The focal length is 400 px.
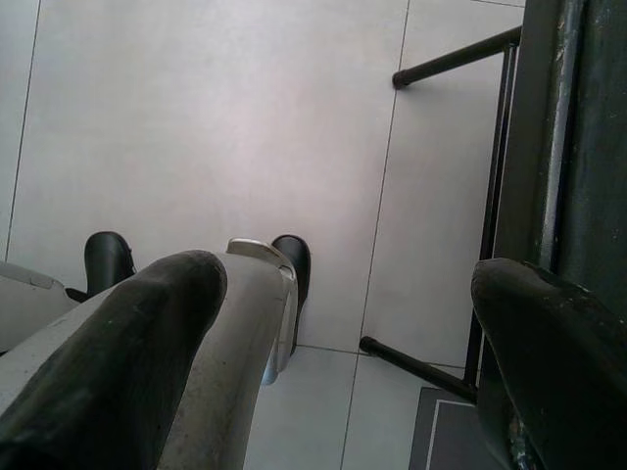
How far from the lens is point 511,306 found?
3.20 inches

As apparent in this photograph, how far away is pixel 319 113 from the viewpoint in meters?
0.621

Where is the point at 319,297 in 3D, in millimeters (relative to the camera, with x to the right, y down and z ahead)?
(10, 108, 641)

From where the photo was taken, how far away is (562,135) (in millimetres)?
165

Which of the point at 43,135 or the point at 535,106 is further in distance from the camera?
the point at 43,135

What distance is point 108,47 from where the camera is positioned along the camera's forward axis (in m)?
0.608

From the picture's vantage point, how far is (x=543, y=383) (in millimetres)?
75

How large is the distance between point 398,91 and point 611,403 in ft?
2.065

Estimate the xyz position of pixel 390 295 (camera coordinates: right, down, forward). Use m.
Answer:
(0.124, 0.105, 0.642)

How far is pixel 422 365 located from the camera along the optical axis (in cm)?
59.1

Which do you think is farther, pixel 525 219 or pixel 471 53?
pixel 471 53

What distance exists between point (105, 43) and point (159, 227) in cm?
29.4

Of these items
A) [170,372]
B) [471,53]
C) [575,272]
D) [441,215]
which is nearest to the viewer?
[170,372]

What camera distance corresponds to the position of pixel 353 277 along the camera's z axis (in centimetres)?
63.9

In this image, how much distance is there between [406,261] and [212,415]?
1.841ft

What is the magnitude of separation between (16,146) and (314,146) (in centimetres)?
46.0

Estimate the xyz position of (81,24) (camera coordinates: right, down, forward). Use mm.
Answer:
(-354, -314, 605)

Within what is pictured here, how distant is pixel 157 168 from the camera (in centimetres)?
61.9

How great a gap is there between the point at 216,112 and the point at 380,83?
0.862 ft

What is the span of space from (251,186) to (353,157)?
0.167 m

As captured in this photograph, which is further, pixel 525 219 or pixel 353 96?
pixel 353 96

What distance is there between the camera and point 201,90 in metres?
0.613

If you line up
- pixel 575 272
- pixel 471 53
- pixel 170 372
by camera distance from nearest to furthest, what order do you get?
1. pixel 170 372
2. pixel 575 272
3. pixel 471 53
